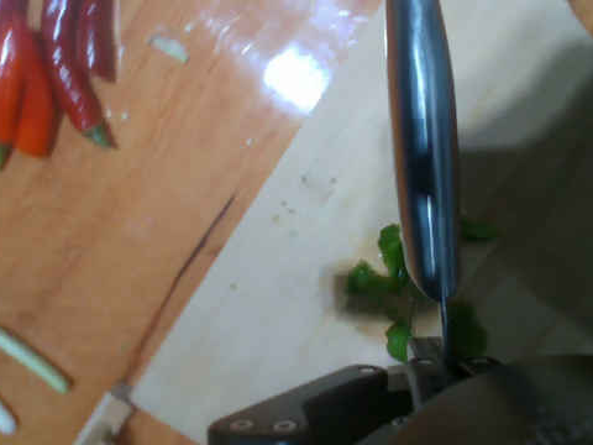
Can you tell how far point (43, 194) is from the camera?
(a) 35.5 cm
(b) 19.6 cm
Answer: (a)
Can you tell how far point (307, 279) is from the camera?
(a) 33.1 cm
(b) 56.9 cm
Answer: (a)
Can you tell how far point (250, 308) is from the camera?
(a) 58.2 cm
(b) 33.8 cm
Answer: (b)
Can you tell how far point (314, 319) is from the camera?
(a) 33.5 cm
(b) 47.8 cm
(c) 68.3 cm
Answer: (a)
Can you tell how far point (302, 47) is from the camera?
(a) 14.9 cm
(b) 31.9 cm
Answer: (b)
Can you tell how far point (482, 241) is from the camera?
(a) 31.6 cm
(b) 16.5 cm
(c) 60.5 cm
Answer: (a)
